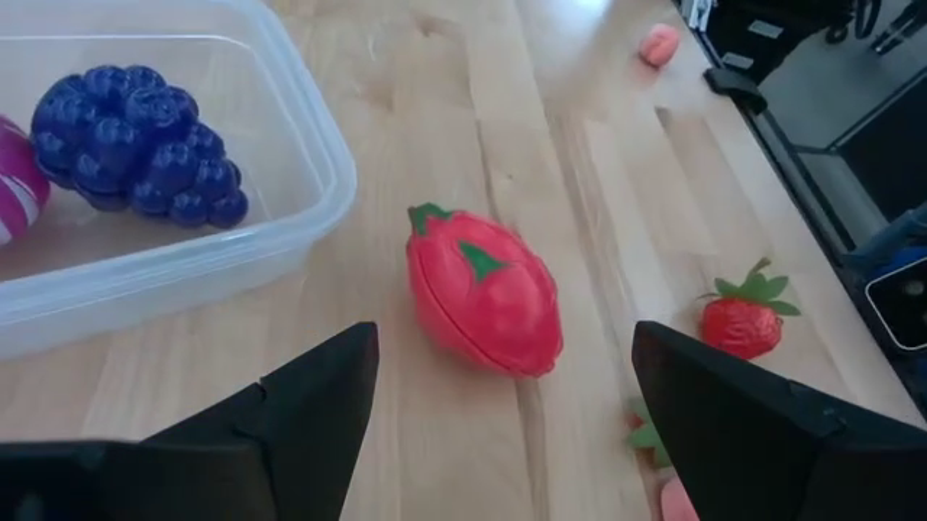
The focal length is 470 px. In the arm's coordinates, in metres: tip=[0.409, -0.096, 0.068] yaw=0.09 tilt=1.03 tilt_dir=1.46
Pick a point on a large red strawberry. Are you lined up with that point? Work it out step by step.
Large red strawberry: pixel (742, 317)
Where the gripper would land if lowered straight down: (430, 440)
Gap right in the picture ≈ 0.134 m
Gap up in the picture ≈ 0.056 m
Picture right, in the arm's axes = (cos(yaw), sin(yaw)) = (cos(0.09), sin(0.09)) = (0.996, 0.090)
Picture up, in the arm's axes = (-sin(yaw), cos(yaw)) = (-0.090, 0.996)
Move = gap right × picture right + gap up × picture up = 0.134 × (0.996, 0.090) + 0.056 × (-0.090, 0.996) = (0.128, 0.068) m
New position = tip + move = (0.409, -0.096) + (0.128, 0.068) = (0.537, -0.028) m
Length of the move = √(0.128² + 0.068²) = 0.145 m
Lined up (within 0.02 m)? 0.145 ≥ 0.02, so no
